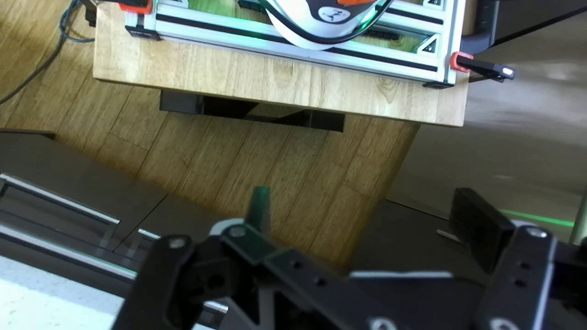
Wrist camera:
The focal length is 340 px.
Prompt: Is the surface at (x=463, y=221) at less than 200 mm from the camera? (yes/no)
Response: Yes.

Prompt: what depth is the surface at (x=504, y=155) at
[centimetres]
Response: 85.5 cm.

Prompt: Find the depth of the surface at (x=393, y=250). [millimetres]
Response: 1097 mm.

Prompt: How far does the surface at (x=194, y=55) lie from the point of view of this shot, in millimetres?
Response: 469 mm.

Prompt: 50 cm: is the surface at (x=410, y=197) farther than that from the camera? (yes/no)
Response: Yes.

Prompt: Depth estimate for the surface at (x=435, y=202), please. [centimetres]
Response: 102.0 cm.

